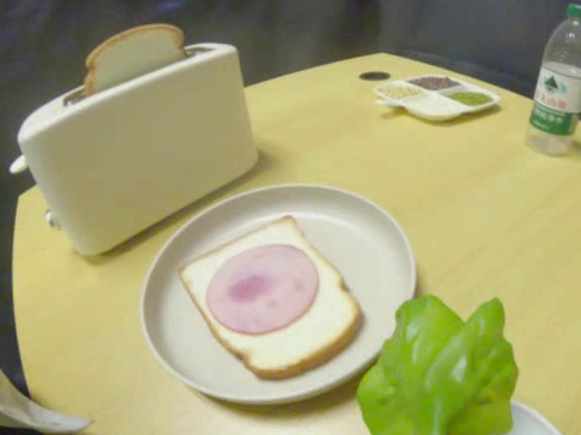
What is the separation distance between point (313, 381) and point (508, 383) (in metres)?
0.138

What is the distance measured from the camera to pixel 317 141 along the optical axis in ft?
1.657

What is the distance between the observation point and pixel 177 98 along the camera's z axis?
1.127 feet

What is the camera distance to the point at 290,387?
0.233m

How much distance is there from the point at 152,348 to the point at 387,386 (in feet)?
0.568

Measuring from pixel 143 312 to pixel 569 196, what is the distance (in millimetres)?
423

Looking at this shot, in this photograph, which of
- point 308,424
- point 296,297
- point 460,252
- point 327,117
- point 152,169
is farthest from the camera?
point 327,117

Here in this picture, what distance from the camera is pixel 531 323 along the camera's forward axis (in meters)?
0.247

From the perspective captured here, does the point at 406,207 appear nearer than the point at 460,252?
No

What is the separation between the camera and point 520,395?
204mm

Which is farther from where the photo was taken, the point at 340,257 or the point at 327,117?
the point at 327,117

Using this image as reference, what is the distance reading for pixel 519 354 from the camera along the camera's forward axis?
0.751ft

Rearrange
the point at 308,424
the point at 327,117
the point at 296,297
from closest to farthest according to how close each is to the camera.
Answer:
the point at 308,424 < the point at 296,297 < the point at 327,117

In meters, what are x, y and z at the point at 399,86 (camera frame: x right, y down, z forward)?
(0.151, -0.242, 0.589)

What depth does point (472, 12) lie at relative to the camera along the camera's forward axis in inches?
26.23

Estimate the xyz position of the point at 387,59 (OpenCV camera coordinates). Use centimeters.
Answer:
(17.2, -39.9, 79.7)

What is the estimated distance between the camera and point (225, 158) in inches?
16.25

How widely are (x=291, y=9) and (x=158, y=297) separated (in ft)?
2.765

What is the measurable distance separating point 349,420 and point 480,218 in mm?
246

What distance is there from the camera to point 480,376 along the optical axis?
121mm

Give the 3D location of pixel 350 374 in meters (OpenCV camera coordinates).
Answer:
(0.032, 0.106, 0.220)

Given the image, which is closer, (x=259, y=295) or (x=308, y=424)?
(x=308, y=424)

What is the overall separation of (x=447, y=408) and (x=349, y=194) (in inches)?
9.76
